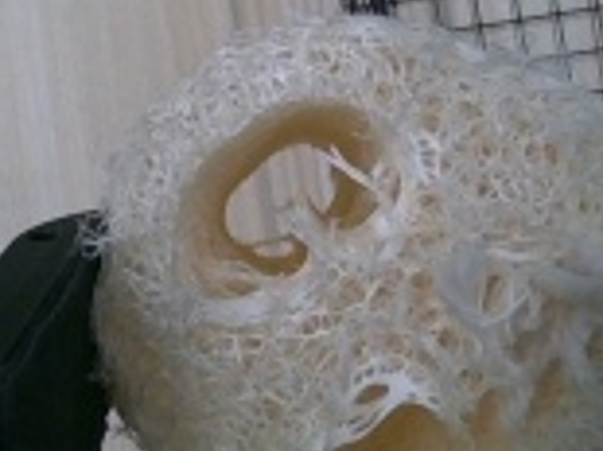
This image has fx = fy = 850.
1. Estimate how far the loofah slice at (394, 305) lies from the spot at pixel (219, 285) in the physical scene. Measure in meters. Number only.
0.016
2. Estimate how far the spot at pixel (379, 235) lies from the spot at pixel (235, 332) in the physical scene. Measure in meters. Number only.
0.015
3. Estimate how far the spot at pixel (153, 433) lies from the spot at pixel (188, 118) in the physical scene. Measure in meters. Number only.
0.029
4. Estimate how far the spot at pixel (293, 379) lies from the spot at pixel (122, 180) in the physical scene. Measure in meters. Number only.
0.024
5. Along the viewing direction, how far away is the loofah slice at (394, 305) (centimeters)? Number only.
7.1
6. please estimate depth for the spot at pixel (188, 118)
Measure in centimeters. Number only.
7.5
